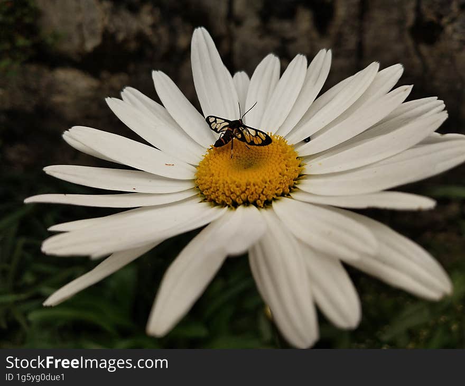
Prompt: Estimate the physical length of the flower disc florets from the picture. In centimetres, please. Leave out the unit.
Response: 2.7

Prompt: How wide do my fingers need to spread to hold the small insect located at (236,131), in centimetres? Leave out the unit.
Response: 1.8

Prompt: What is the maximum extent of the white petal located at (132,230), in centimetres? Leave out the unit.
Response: 4.2

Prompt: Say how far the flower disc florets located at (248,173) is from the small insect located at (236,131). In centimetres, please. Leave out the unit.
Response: 1.5

